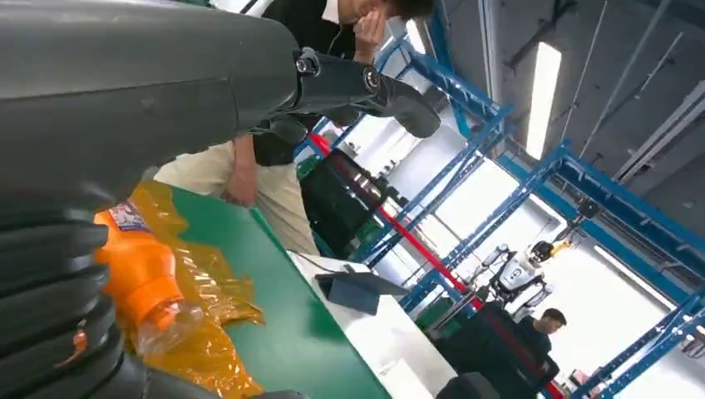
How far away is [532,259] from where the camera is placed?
10.048 ft

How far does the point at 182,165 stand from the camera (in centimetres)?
92.2

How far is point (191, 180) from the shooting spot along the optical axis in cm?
92.5

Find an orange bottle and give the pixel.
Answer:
[142, 274]

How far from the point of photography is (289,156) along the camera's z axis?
1.27 m

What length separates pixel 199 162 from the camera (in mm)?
945

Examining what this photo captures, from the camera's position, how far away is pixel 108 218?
0.36 meters

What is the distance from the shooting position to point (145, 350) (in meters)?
0.33
